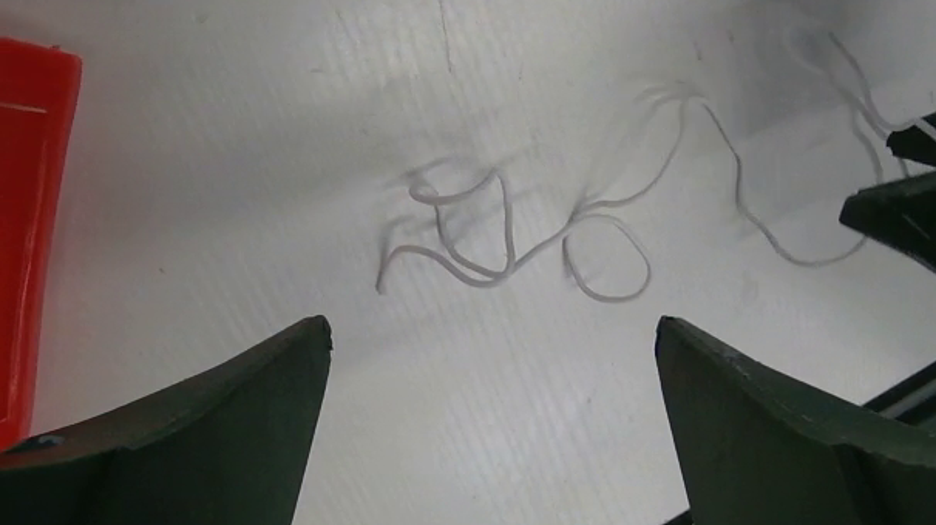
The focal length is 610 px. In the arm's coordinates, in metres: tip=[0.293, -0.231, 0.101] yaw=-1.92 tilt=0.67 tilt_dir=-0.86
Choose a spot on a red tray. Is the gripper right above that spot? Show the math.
Red tray: at (39, 77)
Spot straight below the gripper: (410, 238)
Error right in the picture ≈ -0.098 m
Error up in the picture ≈ 0.060 m
Picture right, in the arm's axes = (cos(yaw), sin(yaw)) = (cos(-1.92), sin(-1.92)) = (-0.342, -0.940)
Picture up, in the arm's axes = (-sin(yaw), cos(yaw)) = (0.940, -0.342)
Move = error right × picture right + error up × picture up = -0.098 × (-0.342, -0.940) + 0.060 × (0.940, -0.342) = (0.090, 0.072) m
New position = tip + move = (0.293, -0.231) + (0.090, 0.072) = (0.383, -0.159) m
Distance to move = √(0.090² + 0.072²) = 0.115 m
Lined up (within 0.02 m)? 0.115 ≥ 0.02, so no
